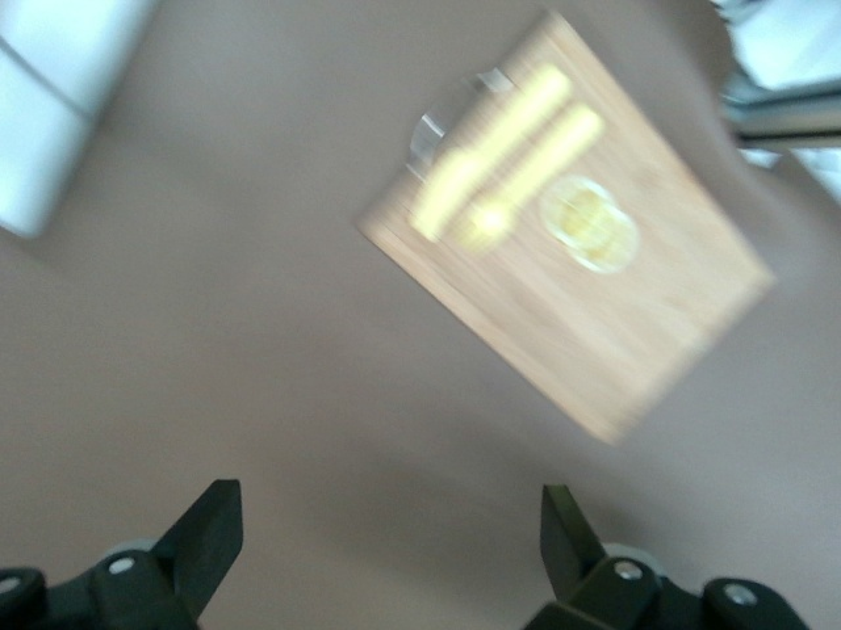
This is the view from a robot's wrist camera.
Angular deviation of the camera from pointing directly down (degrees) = 19°
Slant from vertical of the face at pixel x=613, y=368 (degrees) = 88°
